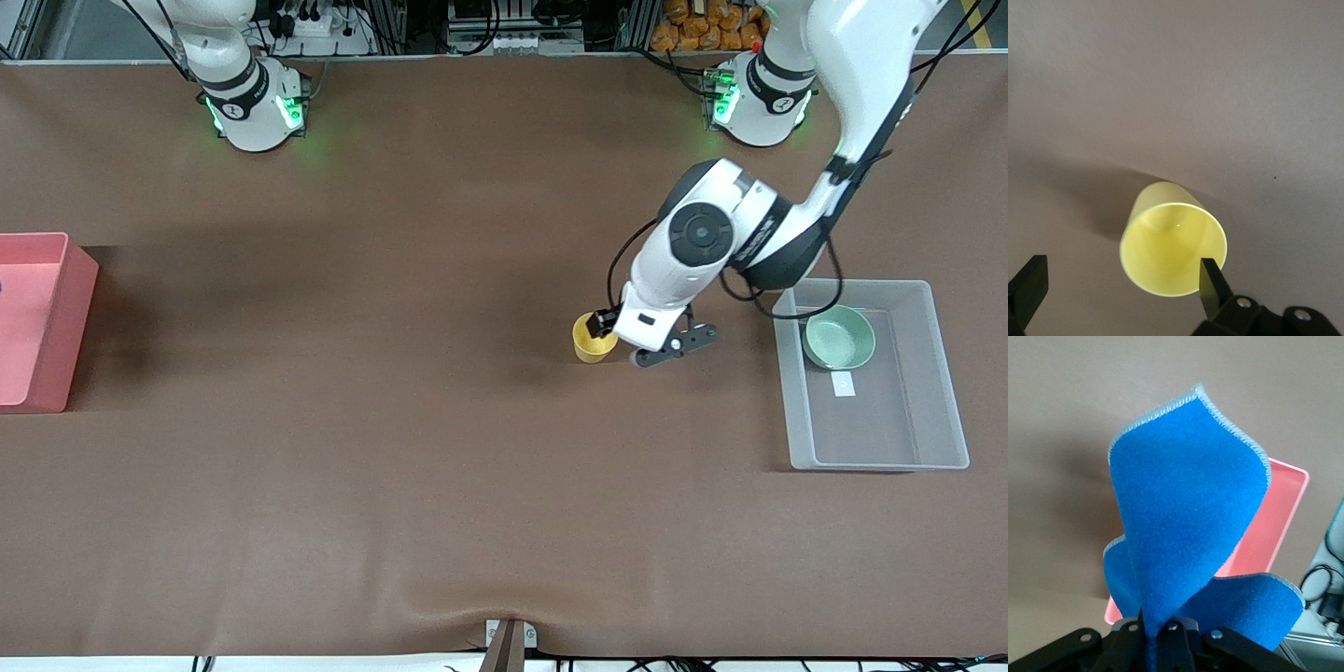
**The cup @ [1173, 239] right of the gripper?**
yes

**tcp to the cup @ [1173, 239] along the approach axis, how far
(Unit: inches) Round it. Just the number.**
4

